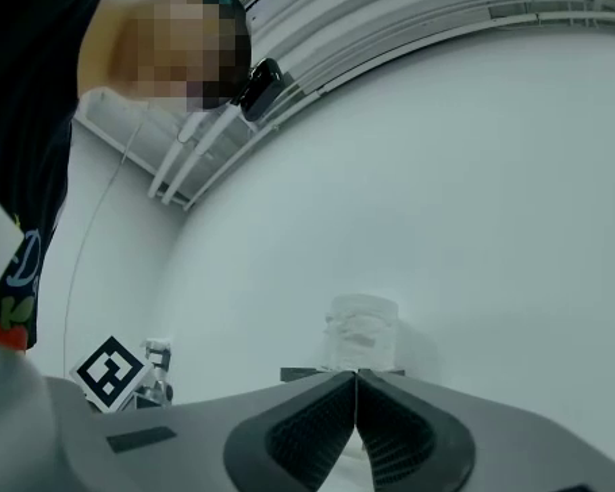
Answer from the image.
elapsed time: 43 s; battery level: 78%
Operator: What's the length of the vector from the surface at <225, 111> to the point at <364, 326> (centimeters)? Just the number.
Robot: 174.8
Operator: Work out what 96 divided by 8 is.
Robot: 96 divided by 8 is 12.
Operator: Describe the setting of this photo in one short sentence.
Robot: It is an indoor room with plain pale walls and white pipes overhead.
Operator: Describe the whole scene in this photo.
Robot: A gripper with dark, ribbed fingertips points towards a whitish, roughly cylindrical object in front of a plain pale wall. On the left are a person in a dark top with a blurred-out face and a black-and-white square marker. White pipes run along the top of the room.
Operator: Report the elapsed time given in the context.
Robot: The elapsed time is 43 s.
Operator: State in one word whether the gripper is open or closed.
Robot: Closed
